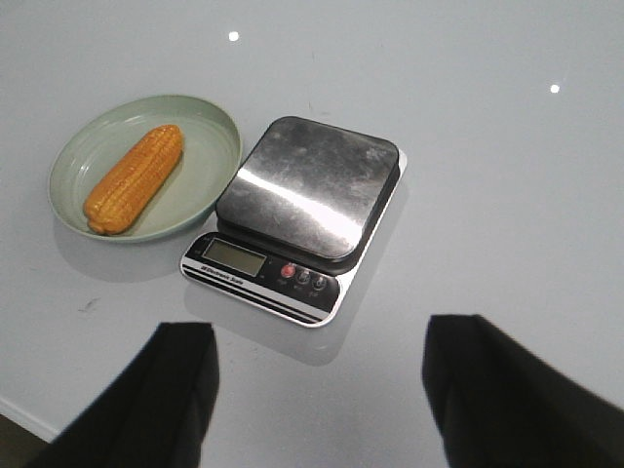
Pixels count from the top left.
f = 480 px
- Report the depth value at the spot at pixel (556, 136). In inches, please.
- approximately 19.5 in
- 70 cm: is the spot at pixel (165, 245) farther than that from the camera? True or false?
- false
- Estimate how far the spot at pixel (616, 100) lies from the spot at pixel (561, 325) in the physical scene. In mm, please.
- approximately 283 mm
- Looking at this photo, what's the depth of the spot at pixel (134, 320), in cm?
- approximately 41.5 cm
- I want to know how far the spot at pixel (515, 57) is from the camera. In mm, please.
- approximately 574 mm
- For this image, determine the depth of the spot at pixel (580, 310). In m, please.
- approximately 0.383 m
